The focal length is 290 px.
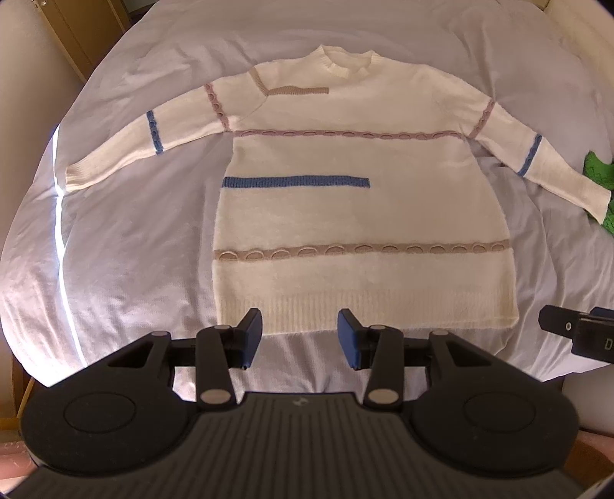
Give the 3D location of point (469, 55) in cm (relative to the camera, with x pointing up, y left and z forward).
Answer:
(51.8, -44.8, 54.3)

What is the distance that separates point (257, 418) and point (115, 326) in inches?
16.74

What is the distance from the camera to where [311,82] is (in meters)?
0.512

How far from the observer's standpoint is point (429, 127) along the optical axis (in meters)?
0.465

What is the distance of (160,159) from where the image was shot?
18.40 inches

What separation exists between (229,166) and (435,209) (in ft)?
1.075

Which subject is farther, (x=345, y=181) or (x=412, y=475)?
(x=345, y=181)

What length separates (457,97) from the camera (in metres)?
0.485

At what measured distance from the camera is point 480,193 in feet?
1.331

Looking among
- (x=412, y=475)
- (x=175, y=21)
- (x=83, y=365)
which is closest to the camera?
(x=412, y=475)

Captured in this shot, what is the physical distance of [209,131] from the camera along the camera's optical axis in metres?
0.480

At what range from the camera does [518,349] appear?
12.78 inches

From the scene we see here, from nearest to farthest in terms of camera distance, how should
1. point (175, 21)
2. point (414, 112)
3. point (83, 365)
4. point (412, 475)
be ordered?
1. point (412, 475)
2. point (83, 365)
3. point (414, 112)
4. point (175, 21)

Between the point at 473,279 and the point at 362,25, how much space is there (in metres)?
0.710

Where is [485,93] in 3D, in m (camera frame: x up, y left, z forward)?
(0.360, -0.422, 0.495)

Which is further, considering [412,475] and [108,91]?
[108,91]

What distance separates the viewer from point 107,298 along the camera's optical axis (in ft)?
1.229

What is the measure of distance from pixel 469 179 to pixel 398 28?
534 millimetres

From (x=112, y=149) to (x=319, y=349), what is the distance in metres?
0.559

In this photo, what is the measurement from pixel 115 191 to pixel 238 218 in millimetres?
276

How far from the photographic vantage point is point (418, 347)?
0.088 meters

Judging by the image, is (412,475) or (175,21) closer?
(412,475)

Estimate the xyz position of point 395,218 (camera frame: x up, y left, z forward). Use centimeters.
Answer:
(4.2, -13.0, 39.3)
